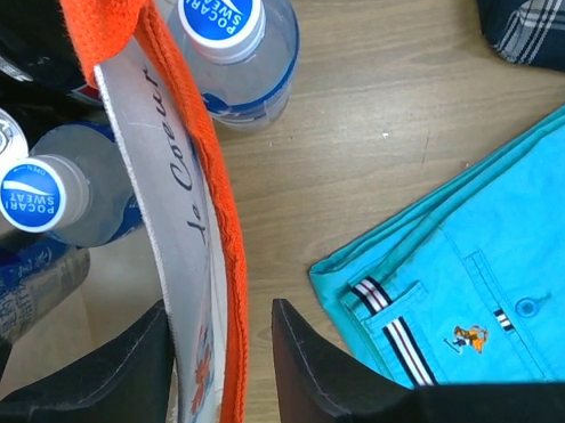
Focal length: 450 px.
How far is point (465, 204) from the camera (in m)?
0.331
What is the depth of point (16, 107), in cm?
23.7
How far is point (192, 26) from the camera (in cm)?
15.8
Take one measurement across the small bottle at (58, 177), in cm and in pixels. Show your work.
Actual span ≈ 5.6 cm
Edge pixels: (43, 136), (84, 246)
Span in the image = √((84 − 43)² + (246 − 136)²) = 117 px
